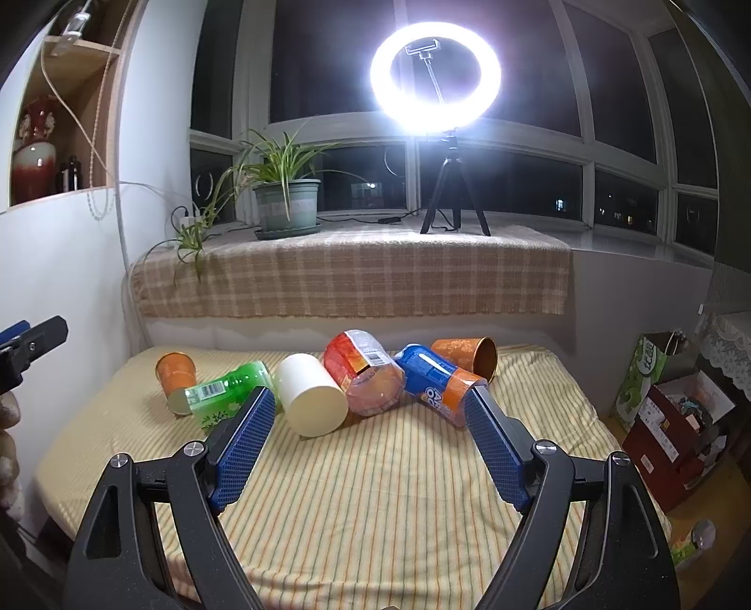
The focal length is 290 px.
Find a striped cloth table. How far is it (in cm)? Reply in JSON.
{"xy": [366, 492], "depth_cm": 24.6}
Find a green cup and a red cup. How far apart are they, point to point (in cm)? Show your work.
Green cup: pixel (225, 392), depth ≈ 31.8 cm
Red cup: pixel (366, 375), depth ≈ 32.7 cm
Gap in the image plane ≈ 17.8 cm
Depth gap = 32.7 - 31.8 = 0.9 cm
Straight-line distance = √(gap in the image plane² + depth gap²) = √(17.8² + 0.9²) = 17.8 cm
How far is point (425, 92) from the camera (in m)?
0.93
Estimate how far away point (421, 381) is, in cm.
34.8
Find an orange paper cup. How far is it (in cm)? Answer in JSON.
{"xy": [176, 377], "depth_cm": 33.4}
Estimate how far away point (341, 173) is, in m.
1.15
